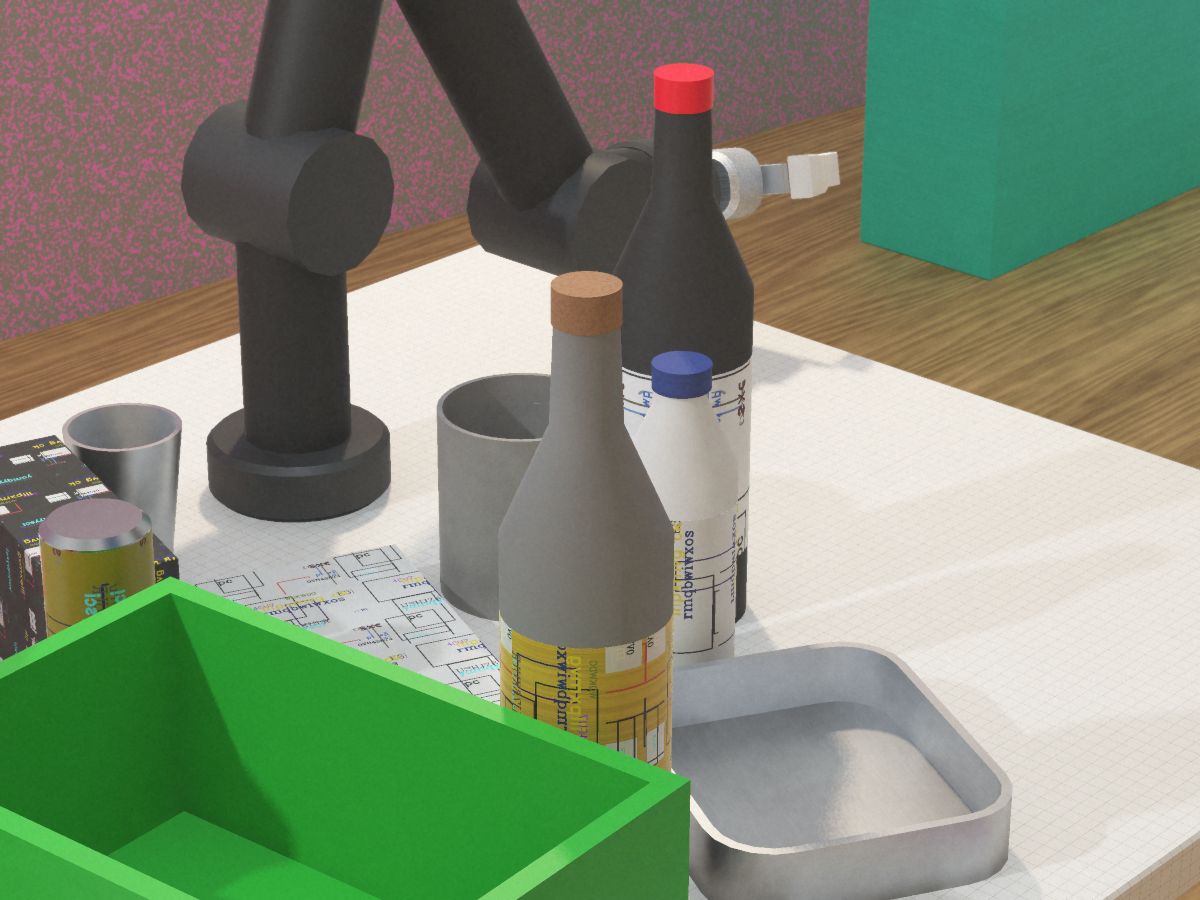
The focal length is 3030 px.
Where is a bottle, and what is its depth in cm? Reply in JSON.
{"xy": [589, 550], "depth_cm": 127.2}
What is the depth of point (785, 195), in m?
4.841
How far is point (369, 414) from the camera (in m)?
1.794
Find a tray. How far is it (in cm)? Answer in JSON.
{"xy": [831, 779], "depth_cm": 147.5}
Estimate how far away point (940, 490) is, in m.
1.782
